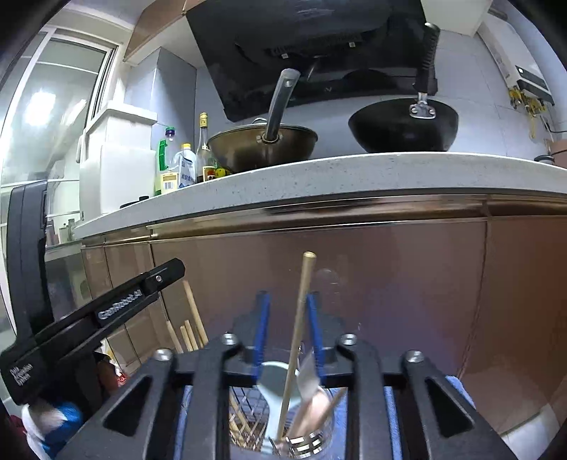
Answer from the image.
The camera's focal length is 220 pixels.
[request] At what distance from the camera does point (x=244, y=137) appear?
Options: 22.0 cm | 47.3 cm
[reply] 47.3 cm
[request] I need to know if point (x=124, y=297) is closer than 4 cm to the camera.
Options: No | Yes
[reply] No
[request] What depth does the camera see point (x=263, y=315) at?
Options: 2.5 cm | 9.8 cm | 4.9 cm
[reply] 9.8 cm
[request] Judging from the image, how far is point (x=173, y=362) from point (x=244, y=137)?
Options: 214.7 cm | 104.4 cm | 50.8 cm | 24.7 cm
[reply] 50.8 cm
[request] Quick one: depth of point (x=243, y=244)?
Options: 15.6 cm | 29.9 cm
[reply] 29.9 cm
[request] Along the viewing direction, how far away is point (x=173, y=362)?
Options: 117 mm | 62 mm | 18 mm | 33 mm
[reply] 62 mm
